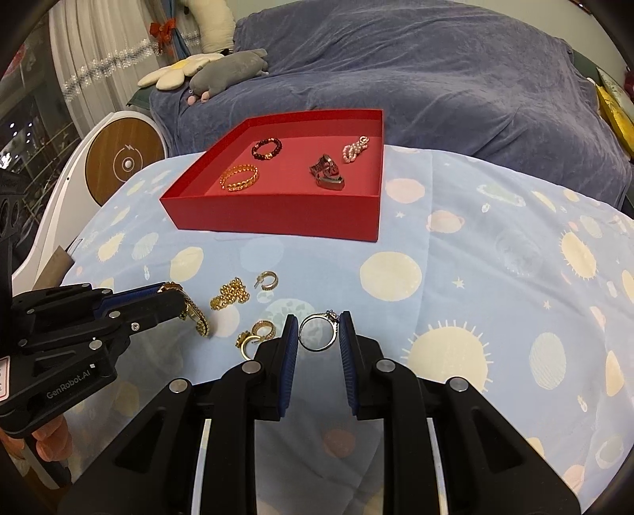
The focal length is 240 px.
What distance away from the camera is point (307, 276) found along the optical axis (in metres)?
0.20

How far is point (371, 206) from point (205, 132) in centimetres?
101.9

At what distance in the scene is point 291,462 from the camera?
110 millimetres

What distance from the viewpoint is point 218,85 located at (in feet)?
2.80

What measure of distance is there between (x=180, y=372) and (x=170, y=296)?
7.6 centimetres

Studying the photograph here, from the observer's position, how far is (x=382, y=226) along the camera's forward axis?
0.735ft

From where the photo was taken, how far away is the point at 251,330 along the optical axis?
17.4 cm

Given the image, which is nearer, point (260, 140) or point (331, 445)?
point (331, 445)

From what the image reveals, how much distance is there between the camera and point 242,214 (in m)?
0.22

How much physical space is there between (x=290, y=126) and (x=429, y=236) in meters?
0.30

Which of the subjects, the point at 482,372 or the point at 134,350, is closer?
the point at 482,372

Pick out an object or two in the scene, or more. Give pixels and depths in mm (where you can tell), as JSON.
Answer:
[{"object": "silver ring", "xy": [317, 332]}, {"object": "patterned blue cloth", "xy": [495, 277], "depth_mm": 167}, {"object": "band", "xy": [196, 317]}, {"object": "gold chain", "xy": [232, 295]}, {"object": "hoop earring", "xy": [268, 280]}]

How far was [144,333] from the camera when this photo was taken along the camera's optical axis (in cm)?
18.1

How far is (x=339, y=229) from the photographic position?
211 millimetres

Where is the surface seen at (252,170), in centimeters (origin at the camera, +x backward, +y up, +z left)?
(-33.0, 12.6, 9.5)

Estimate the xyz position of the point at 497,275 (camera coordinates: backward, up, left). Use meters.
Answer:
(-0.168, -0.015, -0.155)

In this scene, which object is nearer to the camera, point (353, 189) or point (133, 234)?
point (353, 189)

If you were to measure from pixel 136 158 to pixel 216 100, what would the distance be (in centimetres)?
45.0
